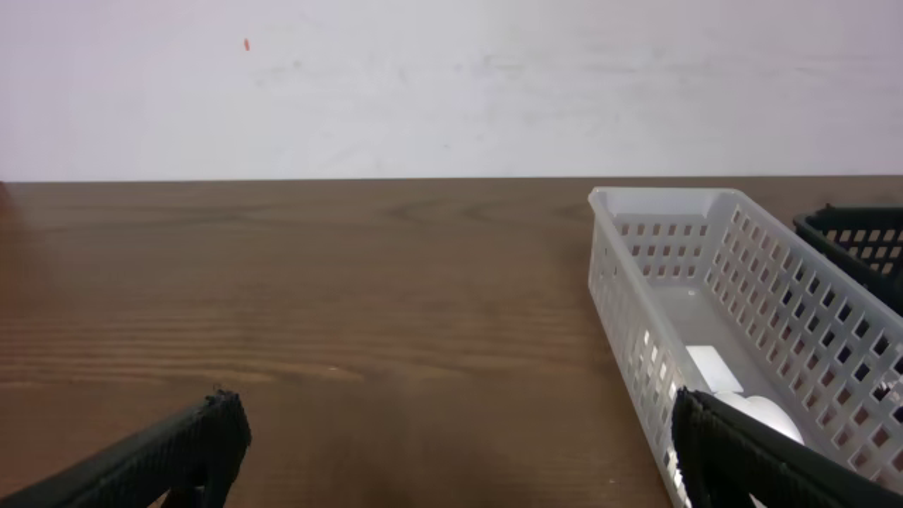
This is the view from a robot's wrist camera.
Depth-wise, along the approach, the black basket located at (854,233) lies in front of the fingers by 26.6 cm.
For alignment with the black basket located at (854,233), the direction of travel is right.
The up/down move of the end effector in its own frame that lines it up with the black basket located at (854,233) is 7.3 cm down.
